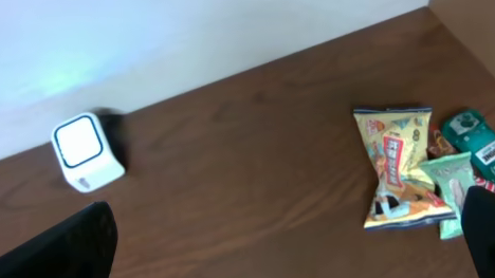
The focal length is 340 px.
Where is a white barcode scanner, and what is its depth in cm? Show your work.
Location: (90, 164)
Opposite edges: (69, 120), (102, 185)
Size in the image = √((102 - 69)² + (185 - 120)²) = 73 px
Physical size ≈ 13.4 cm
Depth = focal length · physical size / size in the image = 340 · 13.4 / 73 = 62.4 cm
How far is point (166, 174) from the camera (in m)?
0.64
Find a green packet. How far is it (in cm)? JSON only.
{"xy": [447, 169], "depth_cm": 55.8}
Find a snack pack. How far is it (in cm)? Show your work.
Location: (407, 206)
Opposite edges: (398, 109), (409, 226)
Size in the image = √((409 - 398)² + (226 - 109)²) = 118 px
Physical size ≈ 20.0 cm
Depth = focal length · physical size / size in the image = 340 · 20.0 / 118 = 57.6 cm
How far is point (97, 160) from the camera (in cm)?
60.1
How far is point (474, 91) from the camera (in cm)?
66.5
